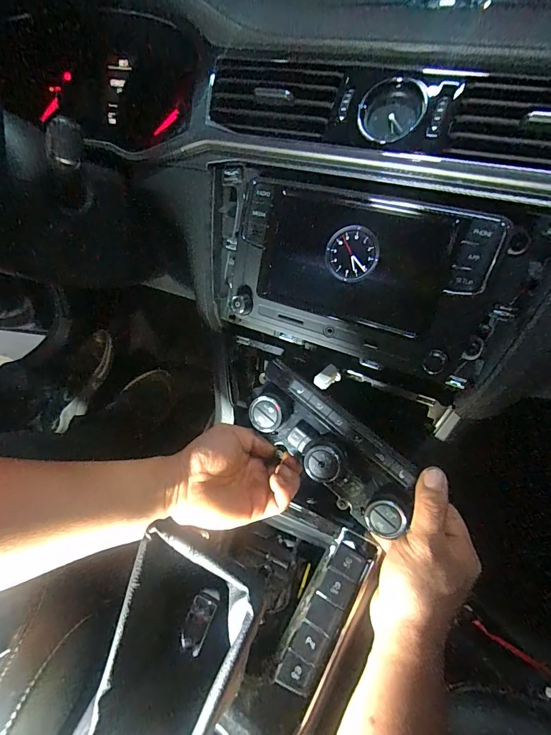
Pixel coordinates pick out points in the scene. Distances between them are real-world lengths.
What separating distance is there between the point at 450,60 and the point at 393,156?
0.071 metres

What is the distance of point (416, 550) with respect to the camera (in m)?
0.297

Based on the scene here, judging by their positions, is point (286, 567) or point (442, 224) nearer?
point (442, 224)

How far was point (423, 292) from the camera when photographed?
29.5cm

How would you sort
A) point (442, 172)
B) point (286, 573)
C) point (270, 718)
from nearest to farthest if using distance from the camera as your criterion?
point (442, 172)
point (270, 718)
point (286, 573)

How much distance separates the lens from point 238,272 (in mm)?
362

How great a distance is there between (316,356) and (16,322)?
3.195 ft

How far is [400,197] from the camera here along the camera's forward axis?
29.4cm

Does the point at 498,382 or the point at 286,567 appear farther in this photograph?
the point at 286,567

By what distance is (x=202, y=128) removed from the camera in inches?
13.71

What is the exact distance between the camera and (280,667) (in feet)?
1.085

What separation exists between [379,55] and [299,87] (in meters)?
0.064

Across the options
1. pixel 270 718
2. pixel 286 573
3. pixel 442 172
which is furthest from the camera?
pixel 286 573

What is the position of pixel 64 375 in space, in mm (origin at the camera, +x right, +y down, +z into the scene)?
(-446, 16, 802)

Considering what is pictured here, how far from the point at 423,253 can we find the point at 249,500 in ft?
0.876

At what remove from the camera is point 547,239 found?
0.270 m

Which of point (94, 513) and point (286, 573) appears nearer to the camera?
point (94, 513)

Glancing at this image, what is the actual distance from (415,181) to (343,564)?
0.349 m

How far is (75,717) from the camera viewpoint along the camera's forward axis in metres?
0.329

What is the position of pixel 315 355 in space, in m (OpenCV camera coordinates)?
(0.047, -0.015, 0.441)

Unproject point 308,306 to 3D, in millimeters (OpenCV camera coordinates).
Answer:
(29, -54, 335)

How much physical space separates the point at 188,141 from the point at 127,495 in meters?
0.328

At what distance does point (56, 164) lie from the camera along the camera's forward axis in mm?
358
